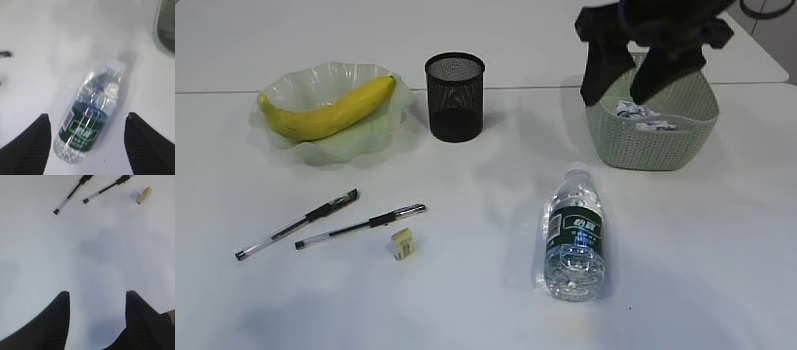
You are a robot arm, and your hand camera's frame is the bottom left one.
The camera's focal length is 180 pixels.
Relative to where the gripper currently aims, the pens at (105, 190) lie 1.6 cm to the right and 6.7 cm up.
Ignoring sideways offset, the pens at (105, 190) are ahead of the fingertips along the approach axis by 29.2 cm.
